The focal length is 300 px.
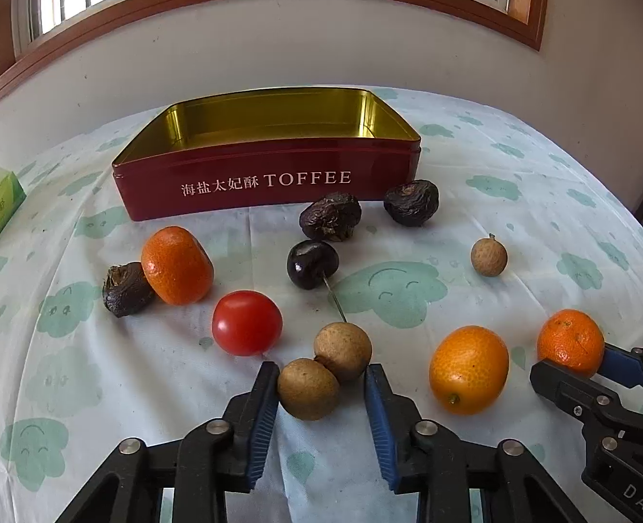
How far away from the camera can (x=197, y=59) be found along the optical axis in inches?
19.49

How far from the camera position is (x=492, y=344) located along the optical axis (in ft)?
0.341

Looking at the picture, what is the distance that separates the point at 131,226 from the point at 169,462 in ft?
0.651

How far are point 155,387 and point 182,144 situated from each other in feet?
0.964

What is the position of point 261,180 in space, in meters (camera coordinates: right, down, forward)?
(-0.042, -0.057, 0.200)

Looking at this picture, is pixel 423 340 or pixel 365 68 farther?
pixel 365 68

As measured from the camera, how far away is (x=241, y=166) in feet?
0.624

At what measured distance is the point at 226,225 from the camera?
0.198 m

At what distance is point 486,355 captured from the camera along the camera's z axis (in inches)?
3.93

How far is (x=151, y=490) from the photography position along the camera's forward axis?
50 millimetres

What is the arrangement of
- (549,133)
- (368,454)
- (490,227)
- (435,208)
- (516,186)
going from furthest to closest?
(549,133), (516,186), (490,227), (435,208), (368,454)

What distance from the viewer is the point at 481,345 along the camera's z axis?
10.3cm

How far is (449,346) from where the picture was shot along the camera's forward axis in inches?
4.30

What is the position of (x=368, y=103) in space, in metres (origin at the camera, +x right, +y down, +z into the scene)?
(0.053, -0.182, 0.303)

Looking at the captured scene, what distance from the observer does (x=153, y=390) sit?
0.372ft

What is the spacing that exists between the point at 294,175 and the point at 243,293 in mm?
108

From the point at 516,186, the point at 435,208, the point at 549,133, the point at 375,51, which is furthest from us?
the point at 549,133

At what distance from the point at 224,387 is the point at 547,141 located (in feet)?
2.374

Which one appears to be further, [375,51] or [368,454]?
[375,51]

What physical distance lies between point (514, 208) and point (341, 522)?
0.920ft

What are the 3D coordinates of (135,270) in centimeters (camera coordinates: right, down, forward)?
(-10.4, 0.3, 14.3)

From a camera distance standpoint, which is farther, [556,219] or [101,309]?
[556,219]

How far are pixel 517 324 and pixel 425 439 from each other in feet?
0.397
